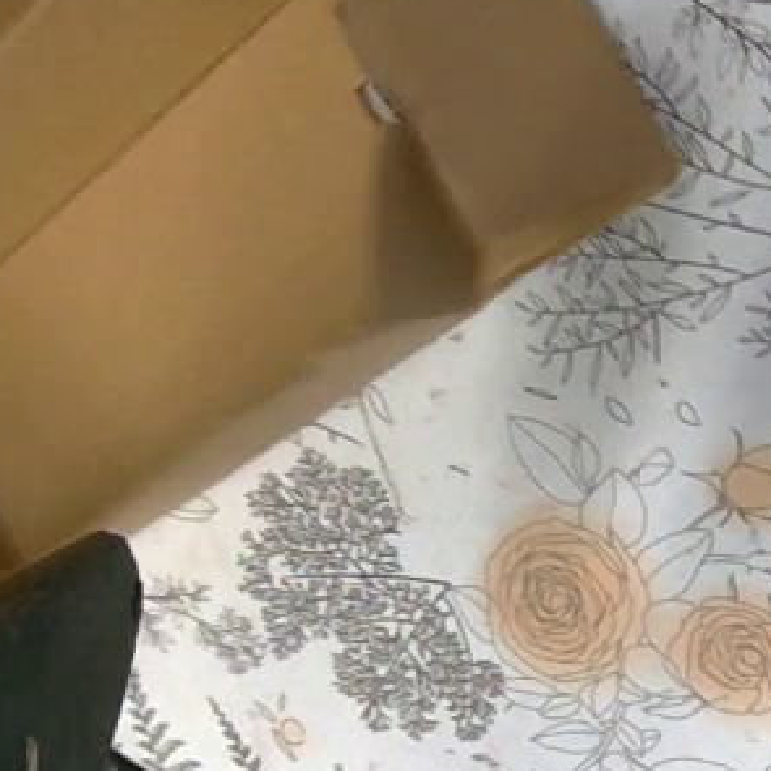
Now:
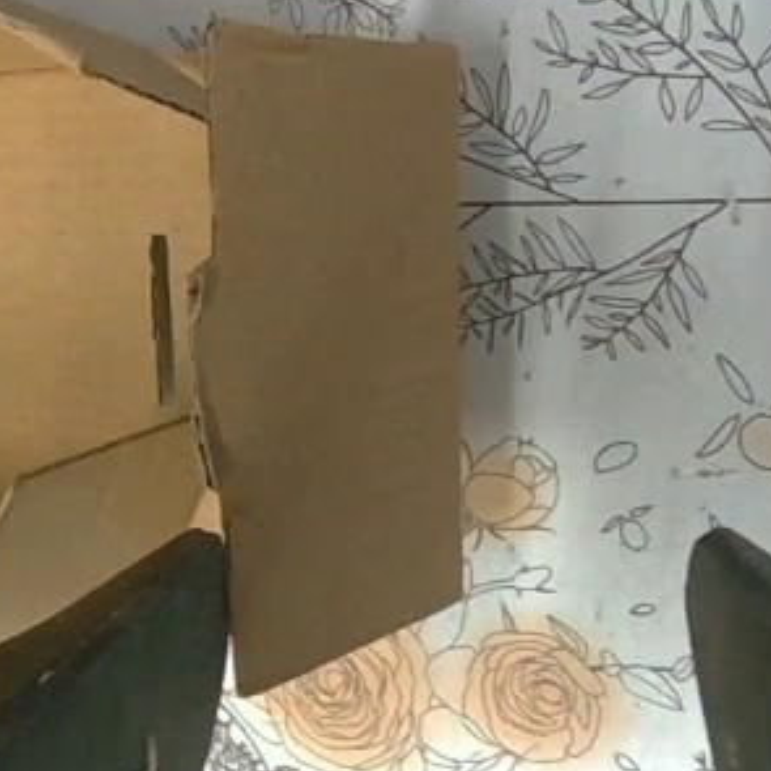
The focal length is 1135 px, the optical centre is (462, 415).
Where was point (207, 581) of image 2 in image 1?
on the gripper
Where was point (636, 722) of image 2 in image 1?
out of view
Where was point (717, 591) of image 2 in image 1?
on the gripper
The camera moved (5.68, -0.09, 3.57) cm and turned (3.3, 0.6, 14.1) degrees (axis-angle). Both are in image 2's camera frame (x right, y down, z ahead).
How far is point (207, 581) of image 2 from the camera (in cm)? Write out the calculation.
Match in image 1: it moves with the camera, so can't triangulate
Depth: about 13.5 cm
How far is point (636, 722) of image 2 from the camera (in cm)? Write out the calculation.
Match in image 1: out of view, so can't triangulate
Depth: about 20.2 cm
